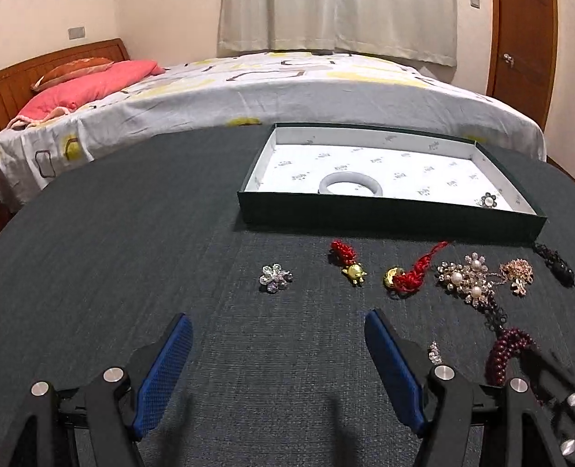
How much farther from the viewer is the spot at (140, 56) than the spot at (450, 271) in cm?
Answer:
By about 147.7cm.
Find the distance between the spot at (254, 308) and the camera. Measure in cm.
Answer:
Looks like 18.9cm.
How far is the spot at (252, 220) from where the picture was taken in cm?
Answer:
25.9cm, roughly.
So how far away from us is the spot at (61, 120) in this picture in cm?
Answer:
It's about 63.4cm away.
Find the distance between the spot at (500, 351) and the camera. Measure in cm.
Answer:
I'd estimate 13.5cm.
